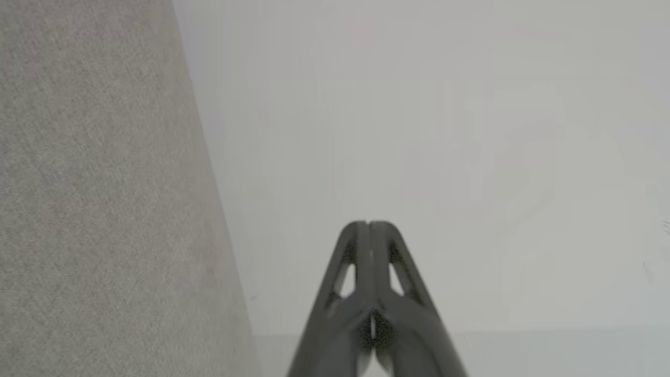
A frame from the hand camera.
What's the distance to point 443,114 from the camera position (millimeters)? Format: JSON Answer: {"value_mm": 583}
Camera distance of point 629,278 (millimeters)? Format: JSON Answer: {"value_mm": 684}
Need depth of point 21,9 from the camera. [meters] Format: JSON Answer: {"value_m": 0.184}
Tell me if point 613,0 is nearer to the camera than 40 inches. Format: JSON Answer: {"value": true}
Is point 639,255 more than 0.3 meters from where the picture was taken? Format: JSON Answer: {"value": true}
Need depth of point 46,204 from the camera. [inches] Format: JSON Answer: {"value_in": 7.7}
